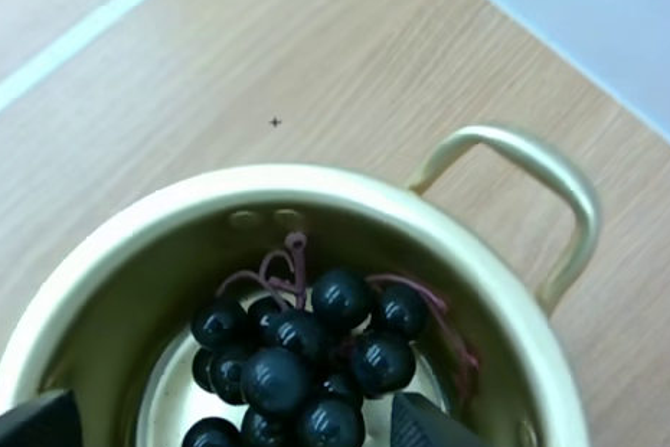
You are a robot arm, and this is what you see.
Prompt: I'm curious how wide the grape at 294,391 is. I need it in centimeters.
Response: 1.9

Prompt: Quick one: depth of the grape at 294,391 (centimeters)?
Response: 15.0

